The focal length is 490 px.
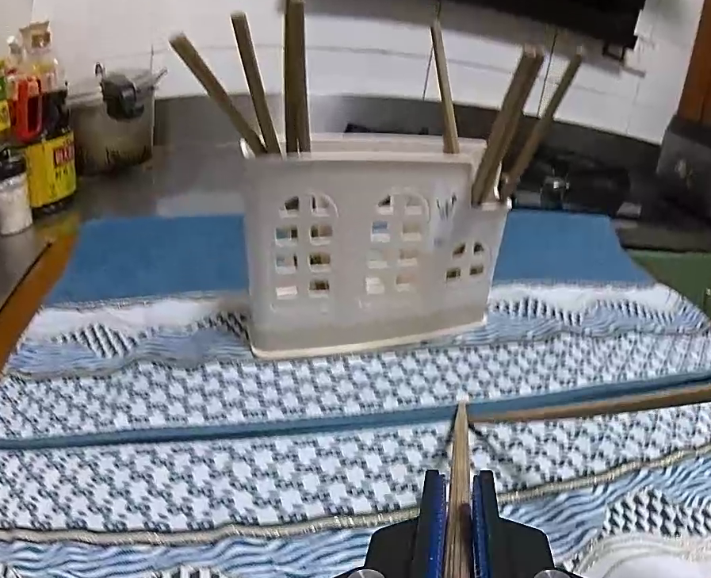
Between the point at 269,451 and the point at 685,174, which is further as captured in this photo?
the point at 685,174

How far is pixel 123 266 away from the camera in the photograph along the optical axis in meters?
0.461

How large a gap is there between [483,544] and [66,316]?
0.412 m

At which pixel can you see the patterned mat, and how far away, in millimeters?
(216, 419), 286 millimeters

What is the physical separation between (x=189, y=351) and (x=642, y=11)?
146.4cm

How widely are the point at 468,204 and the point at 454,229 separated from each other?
0.068 ft

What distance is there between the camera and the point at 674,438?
0.280 metres

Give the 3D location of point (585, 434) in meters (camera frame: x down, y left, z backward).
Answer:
(0.095, -0.151, -0.287)

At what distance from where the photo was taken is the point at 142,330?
36.8 centimetres

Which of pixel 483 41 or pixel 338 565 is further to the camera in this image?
pixel 483 41

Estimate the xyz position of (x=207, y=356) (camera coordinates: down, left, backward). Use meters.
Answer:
(0.045, 0.109, -0.343)

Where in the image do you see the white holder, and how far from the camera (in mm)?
(372,254), 329 mm

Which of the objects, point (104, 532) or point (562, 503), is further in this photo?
point (562, 503)

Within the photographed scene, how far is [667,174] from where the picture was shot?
1052 millimetres

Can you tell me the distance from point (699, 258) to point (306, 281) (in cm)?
93.3

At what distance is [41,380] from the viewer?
0.306 metres

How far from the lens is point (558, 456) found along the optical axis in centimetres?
27.2

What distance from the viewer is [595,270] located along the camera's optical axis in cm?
52.1

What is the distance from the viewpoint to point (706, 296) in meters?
0.928
